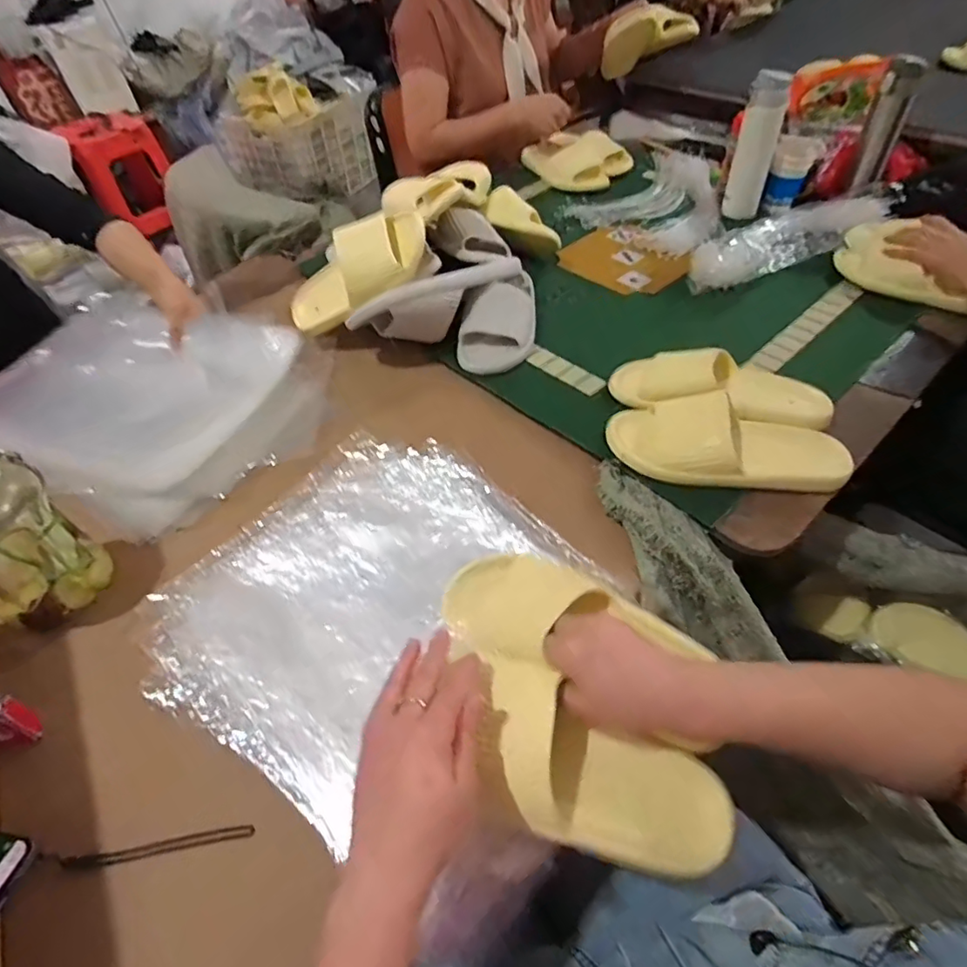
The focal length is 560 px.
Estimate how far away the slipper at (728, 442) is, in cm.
64.9
